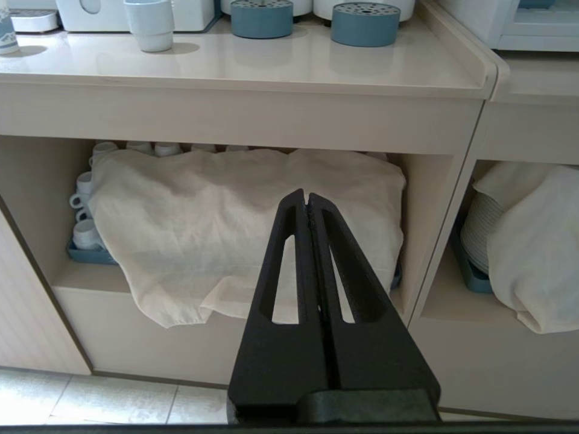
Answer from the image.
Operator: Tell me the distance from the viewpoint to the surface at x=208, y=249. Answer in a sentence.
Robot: The surface at x=208, y=249 lies at roughly 896 millimeters from the camera.
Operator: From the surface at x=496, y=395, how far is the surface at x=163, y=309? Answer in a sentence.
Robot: The surface at x=496, y=395 and the surface at x=163, y=309 sit about 873 millimeters from each other.
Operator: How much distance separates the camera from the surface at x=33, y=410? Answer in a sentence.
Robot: The image puts the surface at x=33, y=410 at a depth of 1081 millimeters.
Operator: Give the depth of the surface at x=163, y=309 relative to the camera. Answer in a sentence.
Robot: The range from the camera to the surface at x=163, y=309 is 895 millimeters.
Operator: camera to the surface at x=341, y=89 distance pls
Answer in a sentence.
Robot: The distance from the camera to the surface at x=341, y=89 is 563 millimeters.
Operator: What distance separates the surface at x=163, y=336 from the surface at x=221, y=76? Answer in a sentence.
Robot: In the real scene, the surface at x=163, y=336 and the surface at x=221, y=76 are separated by 697 millimeters, point to point.
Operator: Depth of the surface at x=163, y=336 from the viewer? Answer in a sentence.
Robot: The distance from the camera to the surface at x=163, y=336 is 991 millimeters.
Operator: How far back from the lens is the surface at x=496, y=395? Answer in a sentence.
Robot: The distance from the camera to the surface at x=496, y=395 is 1030 millimeters.
